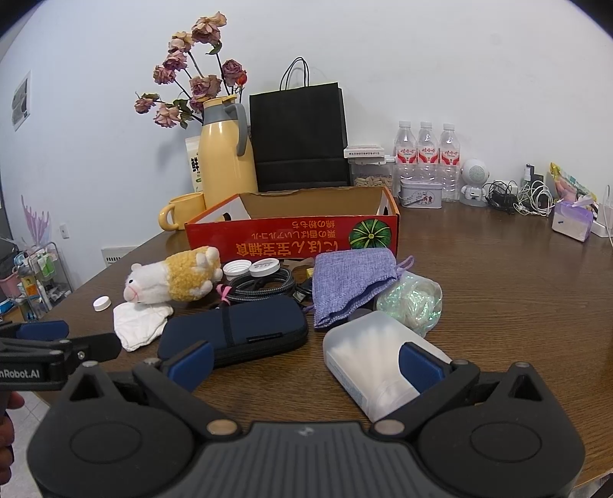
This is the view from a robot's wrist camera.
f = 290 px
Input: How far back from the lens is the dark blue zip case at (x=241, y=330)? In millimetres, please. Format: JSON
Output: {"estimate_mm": 241}
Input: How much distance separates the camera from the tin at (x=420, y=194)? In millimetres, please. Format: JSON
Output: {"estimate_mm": 650}
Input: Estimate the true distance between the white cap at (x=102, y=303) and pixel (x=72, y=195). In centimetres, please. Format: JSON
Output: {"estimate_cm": 130.2}
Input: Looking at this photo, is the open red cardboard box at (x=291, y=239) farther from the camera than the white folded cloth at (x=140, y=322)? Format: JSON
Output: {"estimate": true}
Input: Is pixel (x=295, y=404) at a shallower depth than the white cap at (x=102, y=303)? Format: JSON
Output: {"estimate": true}
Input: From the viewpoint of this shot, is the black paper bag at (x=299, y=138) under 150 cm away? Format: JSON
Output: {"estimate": true}
